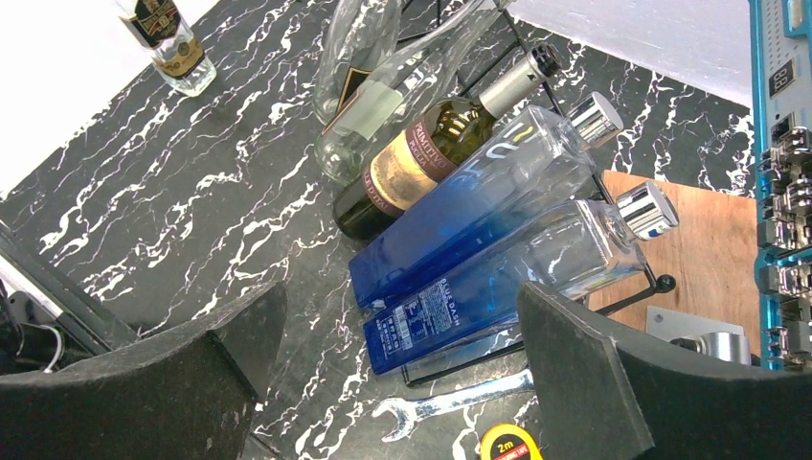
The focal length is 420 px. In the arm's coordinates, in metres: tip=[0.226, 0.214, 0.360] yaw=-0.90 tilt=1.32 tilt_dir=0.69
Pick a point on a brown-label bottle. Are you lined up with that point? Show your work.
Brown-label bottle: at (421, 162)
Where the gripper would land, going straight down: (428, 384)
Error right in the image ≈ 0.005 m
Error up in the image ≈ 0.189 m
Image right, in the arm's axes = (cos(yaw), sin(yaw)) = (cos(-0.90), sin(-0.90)) = (0.622, -0.783)
Image up, in the arm's axes = (-sin(yaw), cos(yaw)) = (0.783, 0.622)
Move = error right × image right + error up × image up = 0.005 × (0.622, -0.783) + 0.189 × (0.783, 0.622) = (0.151, 0.114) m
Goal = tip + move = (0.226, 0.214) + (0.151, 0.114) = (0.377, 0.328) m
Length of the move = √(0.151² + 0.114²) = 0.189 m
Lined up (within 0.02 m)? 0.189 ≥ 0.02, so no
